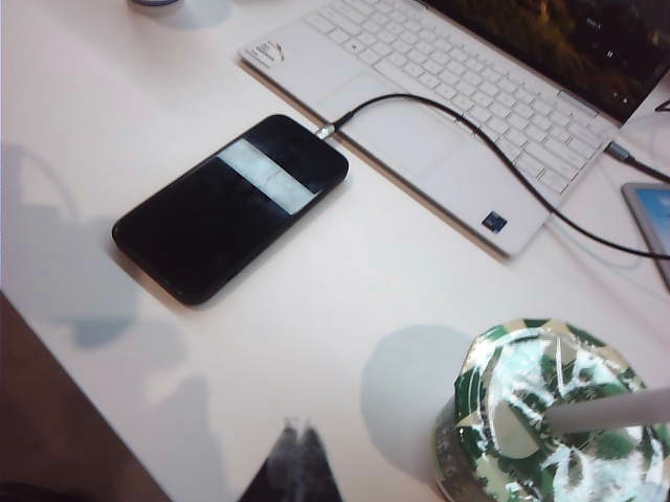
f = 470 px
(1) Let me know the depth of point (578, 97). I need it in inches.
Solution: 18.1
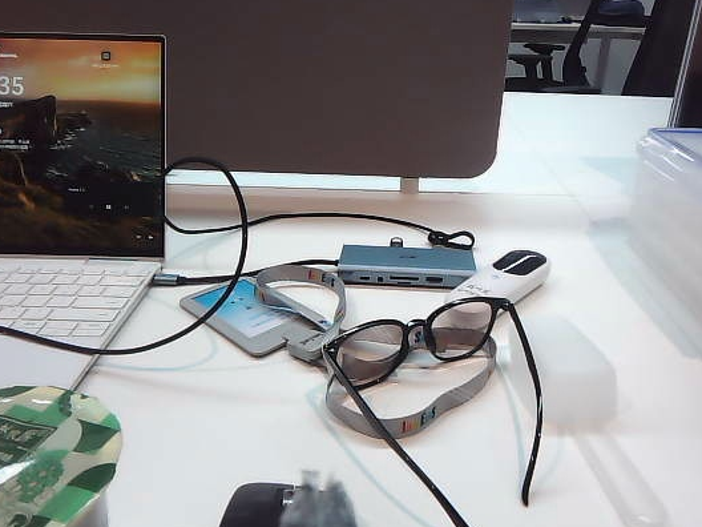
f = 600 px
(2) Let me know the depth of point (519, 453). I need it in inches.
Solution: 13.4
